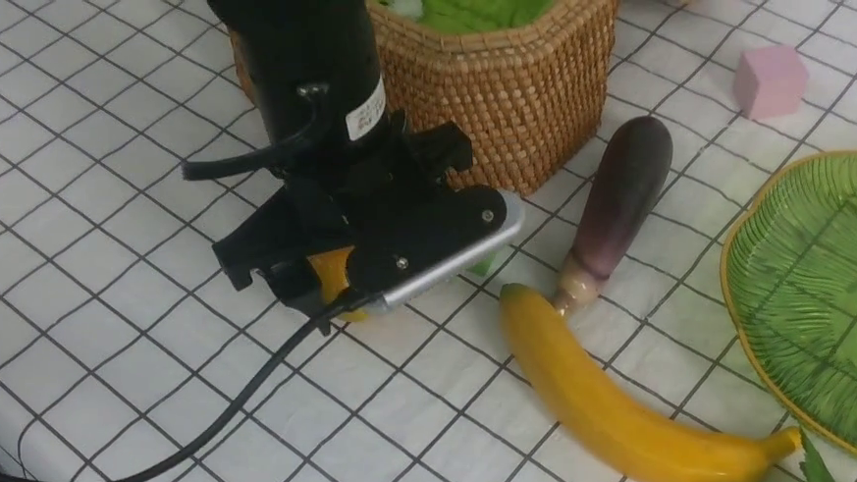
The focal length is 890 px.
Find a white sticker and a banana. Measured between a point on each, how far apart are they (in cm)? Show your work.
White sticker: pixel (362, 119), depth ≈ 39.8 cm
Banana: pixel (694, 462), depth ≈ 45.9 cm
Difference across the image ≈ 23.1 cm
Depth difference = 45.9 - 39.8 = 6.1 cm
Distance = √(difference across the image² + depth difference²) = √(23.1² + 6.1²) = 23.9 cm
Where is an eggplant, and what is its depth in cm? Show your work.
Pixel: (633, 170)
Edge pixels: (584, 207), (639, 227)
Span in pixels = √((639 - 584)² + (227 - 207)²) = 59 px
Physical span ≈ 3.7 cm
Distance = focal length × physical span / span in pixels = 890 × 3.7 / 59 = 55.8 cm
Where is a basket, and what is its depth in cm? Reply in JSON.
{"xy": [510, 81], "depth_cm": 51.9}
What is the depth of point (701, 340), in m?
0.54
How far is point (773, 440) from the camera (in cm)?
47.6
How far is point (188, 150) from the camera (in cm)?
65.6
